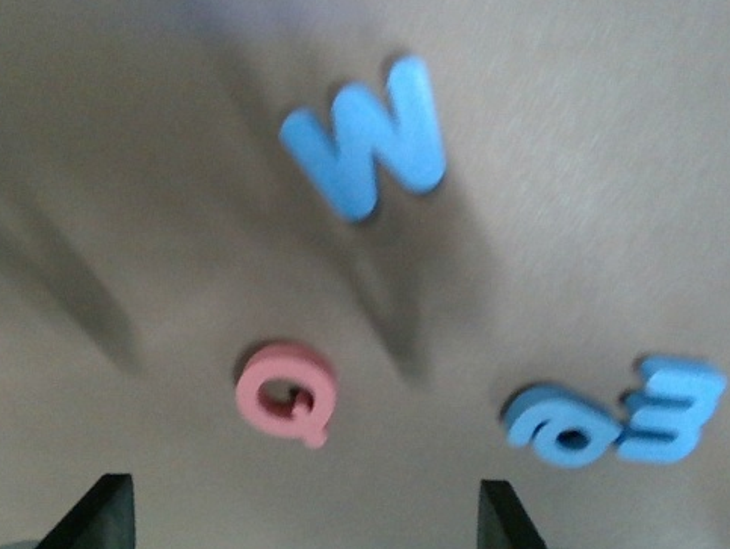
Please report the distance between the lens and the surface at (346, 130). It's roughly 14.6 centimeters from the lens.
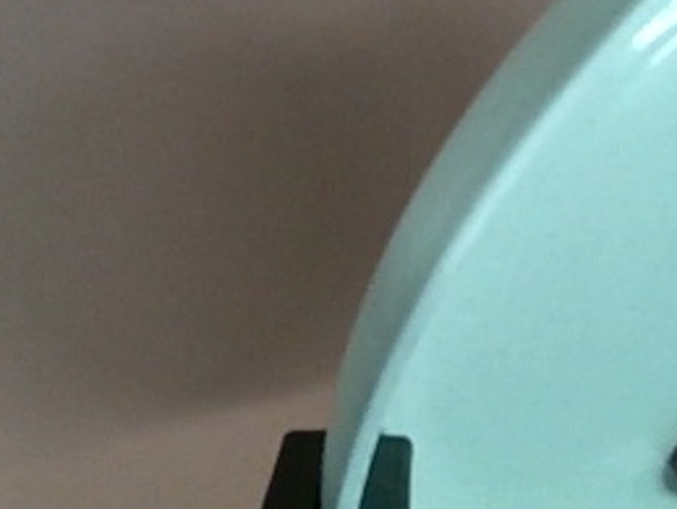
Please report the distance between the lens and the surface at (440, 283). It's roughly 11.0 centimeters from the lens.
